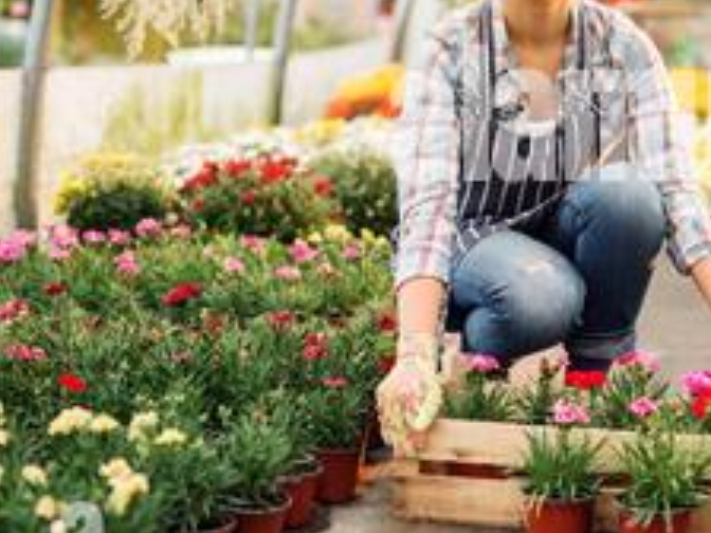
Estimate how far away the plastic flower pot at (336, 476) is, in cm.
308.3
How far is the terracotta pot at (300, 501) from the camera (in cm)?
292.0
